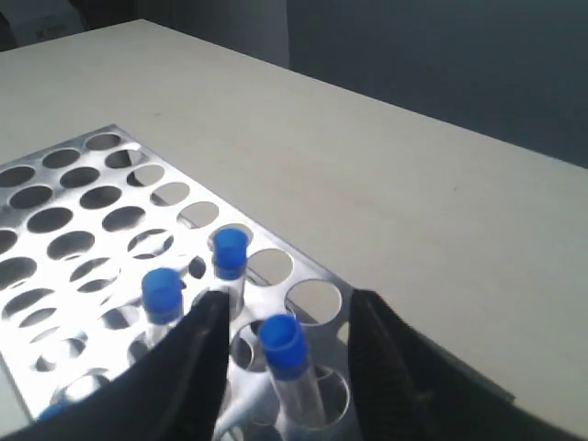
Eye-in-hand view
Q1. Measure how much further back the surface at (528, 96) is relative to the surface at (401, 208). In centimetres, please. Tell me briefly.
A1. By about 33.2cm.

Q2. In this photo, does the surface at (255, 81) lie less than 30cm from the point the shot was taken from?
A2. no

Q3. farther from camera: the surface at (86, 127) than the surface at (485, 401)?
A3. yes

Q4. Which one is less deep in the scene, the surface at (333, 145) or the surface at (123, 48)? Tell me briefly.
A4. The surface at (333, 145) is nearer the lens.

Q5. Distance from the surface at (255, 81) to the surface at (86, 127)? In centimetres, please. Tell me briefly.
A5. They're about 21.4cm apart.

